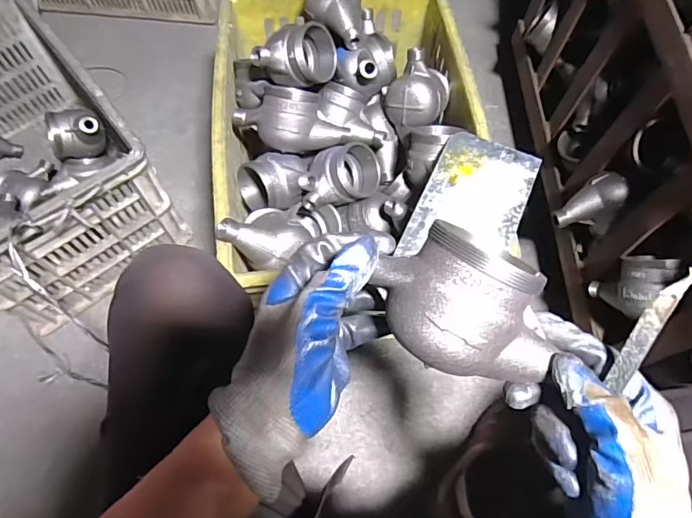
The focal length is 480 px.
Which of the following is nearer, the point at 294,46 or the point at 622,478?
the point at 622,478

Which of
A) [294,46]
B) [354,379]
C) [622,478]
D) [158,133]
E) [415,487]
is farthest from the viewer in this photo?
[158,133]

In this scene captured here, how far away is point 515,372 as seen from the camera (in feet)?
0.969

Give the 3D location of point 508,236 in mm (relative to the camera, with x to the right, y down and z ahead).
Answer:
(192, -26, 566)

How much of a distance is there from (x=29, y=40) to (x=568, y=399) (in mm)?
1033

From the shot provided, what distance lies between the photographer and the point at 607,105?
722mm

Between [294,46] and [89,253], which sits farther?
[89,253]

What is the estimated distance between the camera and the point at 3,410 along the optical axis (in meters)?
0.756

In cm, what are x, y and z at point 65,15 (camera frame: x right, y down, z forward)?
(-67.1, -58.5, 114.3)

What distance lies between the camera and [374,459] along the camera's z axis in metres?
0.755

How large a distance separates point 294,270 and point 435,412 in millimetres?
565

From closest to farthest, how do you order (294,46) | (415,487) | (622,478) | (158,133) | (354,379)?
(622,478) < (294,46) < (415,487) < (354,379) < (158,133)

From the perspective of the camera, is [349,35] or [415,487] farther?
[415,487]

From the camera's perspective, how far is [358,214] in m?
0.686

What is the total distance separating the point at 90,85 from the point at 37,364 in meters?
0.457

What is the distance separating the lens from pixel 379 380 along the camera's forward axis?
2.684 feet

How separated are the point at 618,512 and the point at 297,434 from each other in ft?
0.601

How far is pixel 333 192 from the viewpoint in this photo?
2.202 feet

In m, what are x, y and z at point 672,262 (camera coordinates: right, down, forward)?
(0.389, 0.004, 0.568)

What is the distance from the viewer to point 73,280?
0.780 m

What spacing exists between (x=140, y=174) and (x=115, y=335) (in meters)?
0.388

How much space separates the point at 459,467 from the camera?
669 millimetres

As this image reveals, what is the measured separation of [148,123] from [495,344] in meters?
0.947
